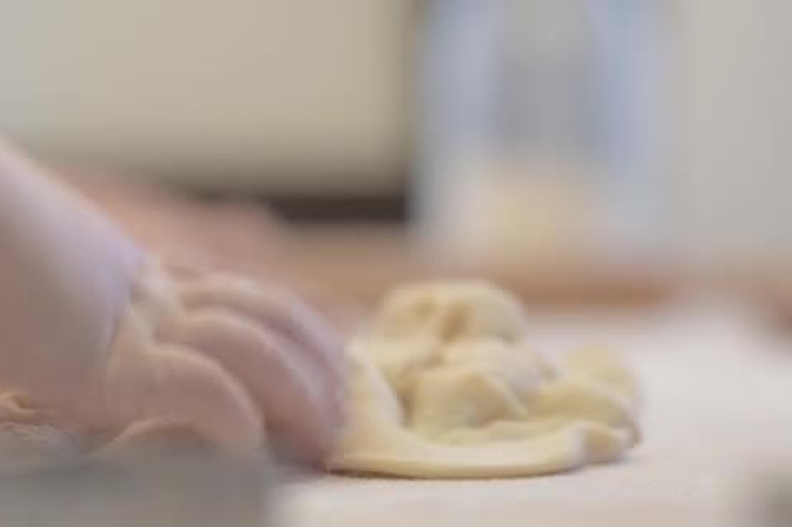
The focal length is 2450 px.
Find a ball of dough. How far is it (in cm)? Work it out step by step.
Position in the image: (451, 312)
Endpoints: (379, 310), (522, 313)
Size in the image = sqrt((522 - 379)^2 + (313 - 310)^2) = 143 px
True size: about 4.3 cm
Depth = focal length * true size / size in the image = 2450 * 4.3 / 143 = 73.7 cm
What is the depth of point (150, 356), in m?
0.629
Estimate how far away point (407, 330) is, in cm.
74.6
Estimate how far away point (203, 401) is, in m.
0.624
